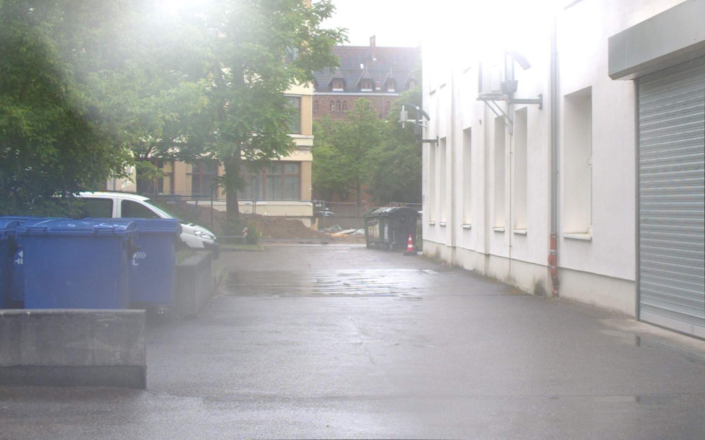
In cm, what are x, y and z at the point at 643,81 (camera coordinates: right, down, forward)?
(388, -177, 1666)

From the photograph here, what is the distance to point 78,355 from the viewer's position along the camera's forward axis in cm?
921

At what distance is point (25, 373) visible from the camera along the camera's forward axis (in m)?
9.23

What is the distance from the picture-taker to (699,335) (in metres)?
14.7

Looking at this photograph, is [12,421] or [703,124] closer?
[12,421]

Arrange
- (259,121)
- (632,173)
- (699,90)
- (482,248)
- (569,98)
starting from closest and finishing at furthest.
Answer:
(699,90) < (632,173) < (569,98) < (482,248) < (259,121)

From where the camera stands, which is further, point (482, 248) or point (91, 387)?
point (482, 248)

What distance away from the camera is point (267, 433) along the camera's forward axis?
8140 millimetres

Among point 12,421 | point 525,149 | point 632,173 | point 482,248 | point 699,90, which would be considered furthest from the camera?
point 482,248

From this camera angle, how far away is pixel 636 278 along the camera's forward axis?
673 inches

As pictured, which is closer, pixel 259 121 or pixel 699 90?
pixel 699 90

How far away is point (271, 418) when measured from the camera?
8641 millimetres

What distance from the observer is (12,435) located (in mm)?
8330

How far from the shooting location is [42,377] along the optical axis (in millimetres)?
9167

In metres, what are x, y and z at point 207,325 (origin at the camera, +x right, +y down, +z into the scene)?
(-1.80, 1.38, 15.86)

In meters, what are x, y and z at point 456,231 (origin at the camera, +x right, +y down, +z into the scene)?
(2.77, 0.42, 32.59)

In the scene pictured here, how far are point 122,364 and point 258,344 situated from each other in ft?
15.9

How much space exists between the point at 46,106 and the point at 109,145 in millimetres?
2185

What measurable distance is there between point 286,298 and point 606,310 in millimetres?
5814

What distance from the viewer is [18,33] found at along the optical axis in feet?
59.7

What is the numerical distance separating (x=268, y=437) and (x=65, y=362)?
2000 millimetres

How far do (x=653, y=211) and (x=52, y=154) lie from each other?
8.65 meters

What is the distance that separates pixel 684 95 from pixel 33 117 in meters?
8.90
